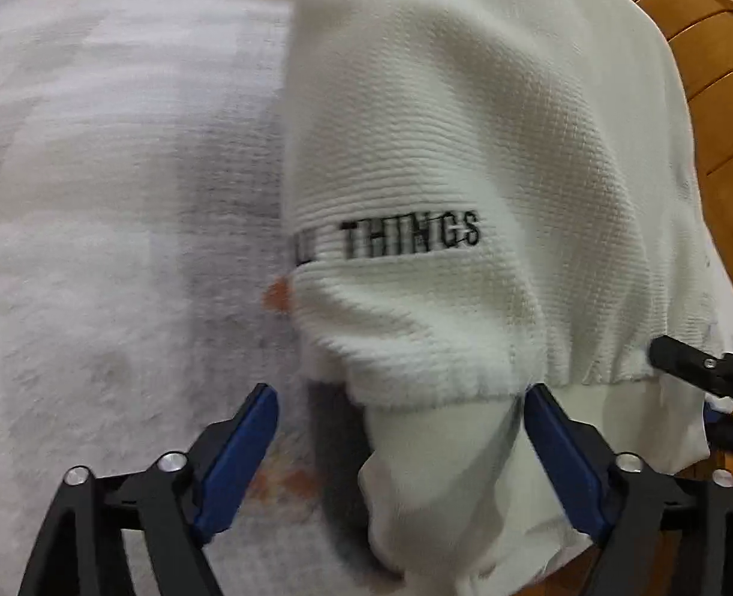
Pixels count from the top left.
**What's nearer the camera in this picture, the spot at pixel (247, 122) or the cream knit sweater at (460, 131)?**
the cream knit sweater at (460, 131)

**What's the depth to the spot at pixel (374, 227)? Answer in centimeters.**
8.5 cm

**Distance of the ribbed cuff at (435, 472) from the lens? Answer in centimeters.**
9.3 cm

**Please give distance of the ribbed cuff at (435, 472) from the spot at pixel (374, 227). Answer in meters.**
0.068 m

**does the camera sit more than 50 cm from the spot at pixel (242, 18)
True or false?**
false

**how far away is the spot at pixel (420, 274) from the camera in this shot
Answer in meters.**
0.087 m

